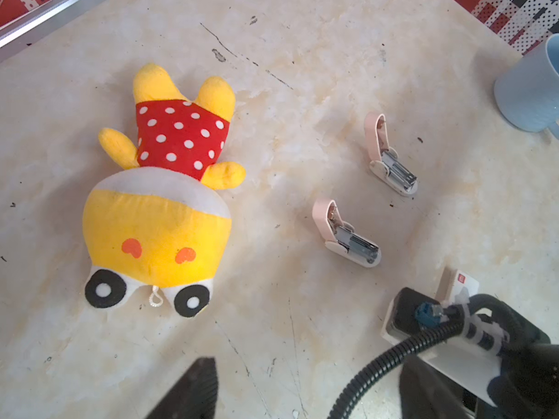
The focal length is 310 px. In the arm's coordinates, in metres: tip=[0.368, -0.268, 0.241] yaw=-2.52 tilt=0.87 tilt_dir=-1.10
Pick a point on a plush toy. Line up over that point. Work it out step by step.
Plush toy: pixel (157, 221)
Where the gripper would land: (261, 350)
Gap right in the picture ≈ -0.089 m
Gap up in the picture ≈ 0.090 m
Picture right, in the arm's axes = (cos(yaw), sin(yaw)) = (cos(-2.52), sin(-2.52)) = (-0.813, -0.582)
Picture up, in the arm's axes = (-sin(yaw), cos(yaw)) = (0.582, -0.813)
Move = gap right × picture right + gap up × picture up = -0.089 × (-0.813, -0.582) + 0.090 × (0.582, -0.813) = (0.125, -0.021) m
New position = tip + move = (0.368, -0.268) + (0.125, -0.021) = (0.493, -0.289) m
Distance to move = √(0.125² + (-0.021)²) = 0.127 m
Lined up before moving (within 0.02 m)? 0.127 ≥ 0.02, so no
